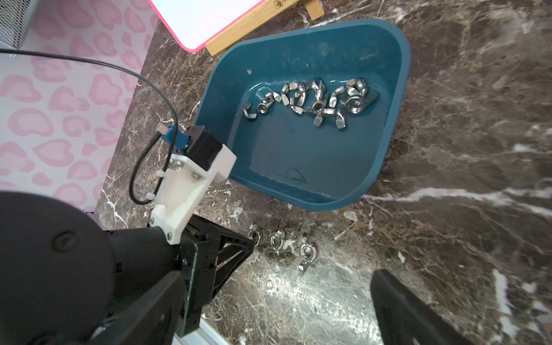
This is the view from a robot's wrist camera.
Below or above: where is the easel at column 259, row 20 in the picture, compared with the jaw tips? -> above
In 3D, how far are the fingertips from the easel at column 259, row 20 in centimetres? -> 31.2 cm
